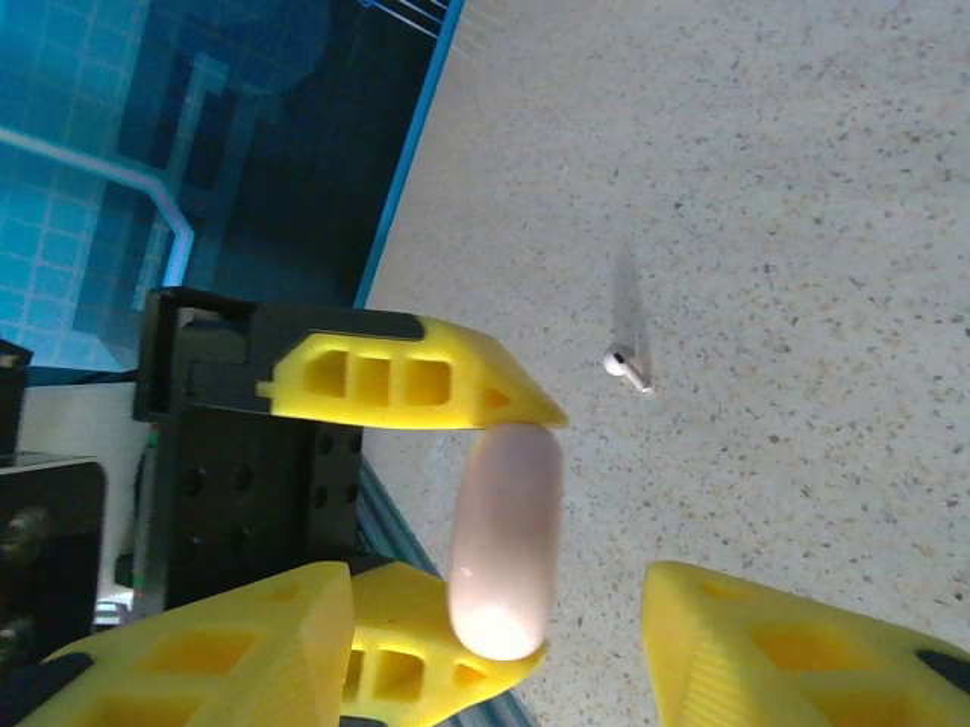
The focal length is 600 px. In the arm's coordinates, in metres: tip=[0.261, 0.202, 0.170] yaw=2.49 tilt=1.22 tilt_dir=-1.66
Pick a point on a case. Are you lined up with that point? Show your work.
Case: pixel (508, 530)
Going straight down, the gripper lands at: (951, 620)
Offset right in the image ≈ -0.011 m
Offset up in the image ≈ 0.012 m
Image right, in the arm's axes = (cos(yaw), sin(yaw)) = (cos(2.49), sin(2.49)) = (-0.795, 0.606)
Image up, in the arm's axes = (-sin(yaw), cos(yaw)) = (-0.606, -0.795)
Move = offset right × image right + offset up × image up = -0.011 × (-0.795, 0.606) + 0.012 × (-0.606, -0.795) = (0.001, -0.016) m
New position = tip + move = (0.261, 0.202) + (0.001, -0.016) = (0.262, 0.186) m
Distance to move = √(0.001² + (-0.016)²) = 0.016 m
Lined up (within 0.02 m)? 0.016 < 0.02, so yes
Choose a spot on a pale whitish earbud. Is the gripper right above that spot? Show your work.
Pale whitish earbud: pixel (626, 365)
Going straight down, the gripper lands at: (951, 620)
Offset right in the image ≈ -0.103 m
Offset up in the image ≈ 0.124 m
Image right, in the arm's axes = (cos(yaw), sin(yaw)) = (cos(2.49), sin(2.49)) = (-0.795, 0.606)
Image up, in the arm's axes = (-sin(yaw), cos(yaw)) = (-0.606, -0.795)
Move = offset right × image right + offset up × image up = -0.103 × (-0.795, 0.606) + 0.124 × (-0.606, -0.795) = (0.007, -0.161) m
New position = tip + move = (0.261, 0.202) + (0.007, -0.161) = (0.268, 0.041) m
Distance to move = √(0.007² + (-0.161)²) = 0.161 m
Lined up (within 0.02 m)? 0.161 ≥ 0.02, so no
